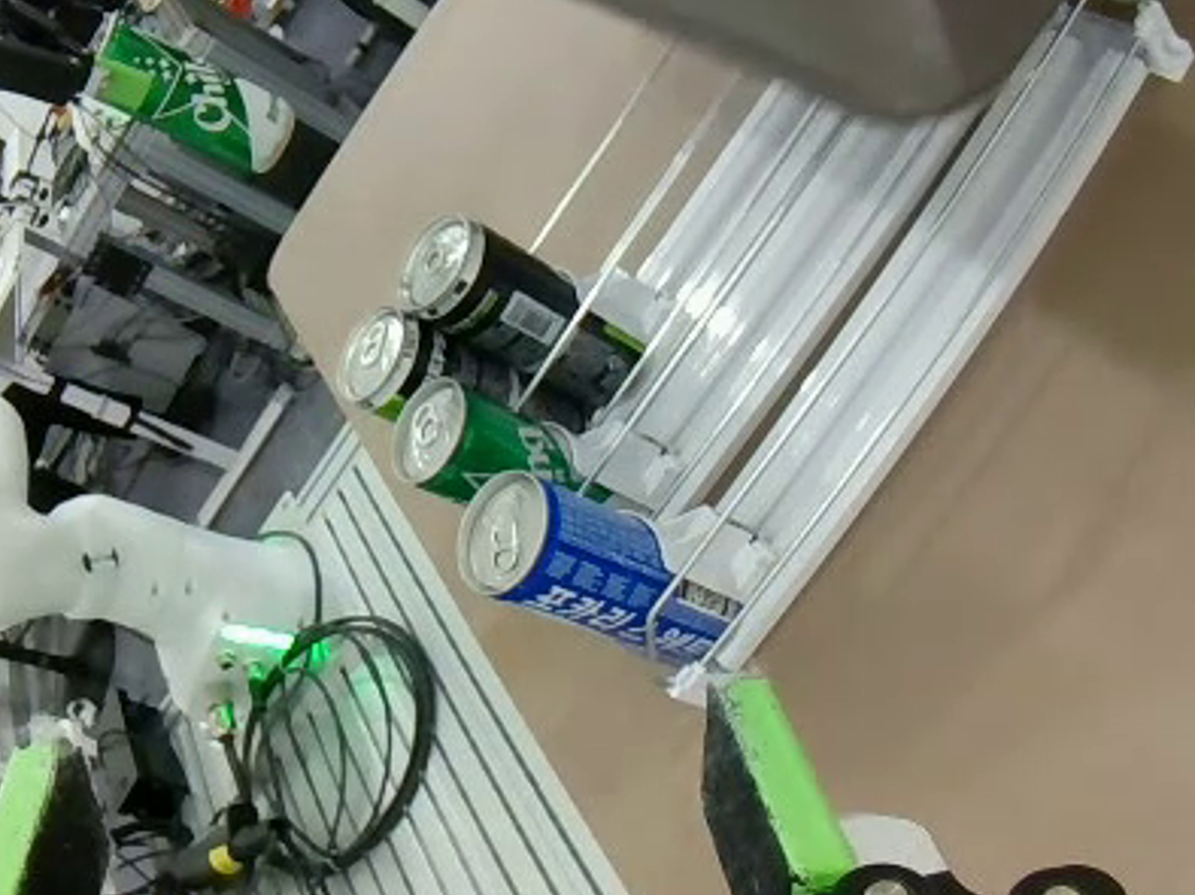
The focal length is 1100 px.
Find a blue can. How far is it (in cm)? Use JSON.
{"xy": [547, 550], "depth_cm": 41.8}
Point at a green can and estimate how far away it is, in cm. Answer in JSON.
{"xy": [459, 438], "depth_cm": 48.1}
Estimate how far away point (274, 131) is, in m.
0.659
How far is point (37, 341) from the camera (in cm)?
322.5
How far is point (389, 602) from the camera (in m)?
0.966
